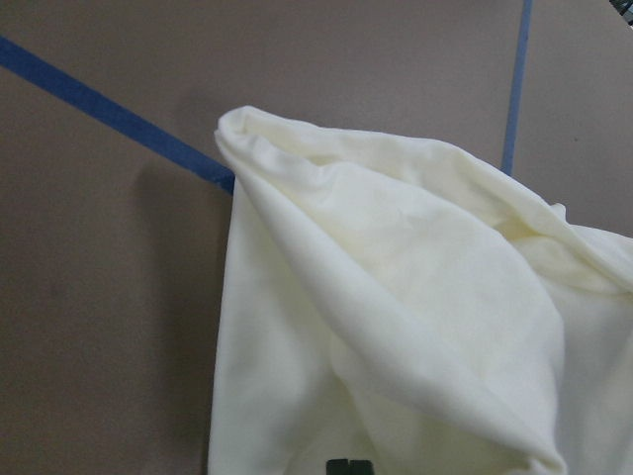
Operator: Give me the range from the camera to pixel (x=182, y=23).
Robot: Pixel (x=182, y=23) appears at a camera distance of 20.4 centimetres.
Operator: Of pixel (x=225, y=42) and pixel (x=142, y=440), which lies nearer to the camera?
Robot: Of the two, pixel (x=225, y=42) and pixel (x=142, y=440), the one nearest the camera is pixel (x=142, y=440).
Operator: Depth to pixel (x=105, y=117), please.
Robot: In this image, the depth of pixel (x=105, y=117) is roughly 17.6 centimetres.
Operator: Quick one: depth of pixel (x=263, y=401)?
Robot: From the viewpoint of this photo, pixel (x=263, y=401) is 18.1 centimetres away.
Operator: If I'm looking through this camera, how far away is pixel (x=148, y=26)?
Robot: The depth of pixel (x=148, y=26) is 19.5 centimetres.
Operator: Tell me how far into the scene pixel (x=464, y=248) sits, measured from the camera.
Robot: The scene depth at pixel (x=464, y=248) is 23.6 centimetres.
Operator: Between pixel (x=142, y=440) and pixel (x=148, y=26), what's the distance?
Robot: The vector from pixel (x=142, y=440) to pixel (x=148, y=26) has a length of 16.5 centimetres.
